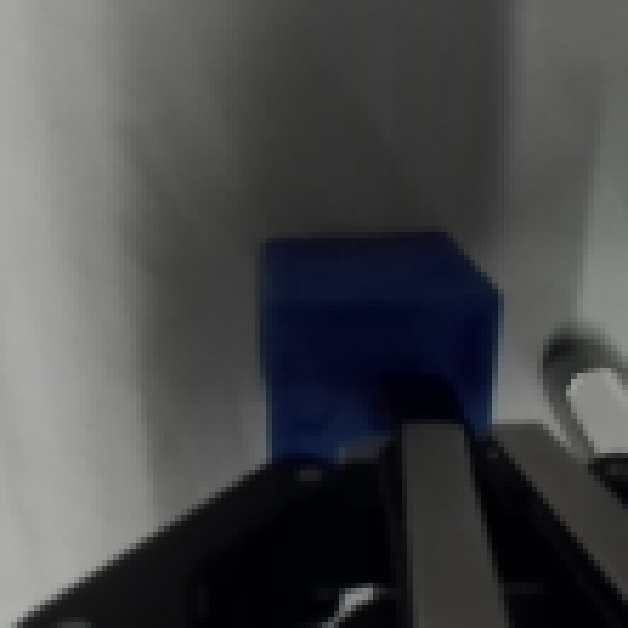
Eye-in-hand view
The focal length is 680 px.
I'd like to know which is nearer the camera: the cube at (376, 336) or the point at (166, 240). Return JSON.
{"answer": "cube at (376, 336)"}
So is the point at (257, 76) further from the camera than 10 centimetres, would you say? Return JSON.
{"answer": true}
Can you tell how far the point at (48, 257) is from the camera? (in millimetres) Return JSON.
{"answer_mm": 200}
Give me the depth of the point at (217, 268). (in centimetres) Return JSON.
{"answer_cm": 20.4}
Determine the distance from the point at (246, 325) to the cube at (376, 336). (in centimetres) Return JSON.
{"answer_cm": 6.3}
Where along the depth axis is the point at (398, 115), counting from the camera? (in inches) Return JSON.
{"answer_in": 7.6}
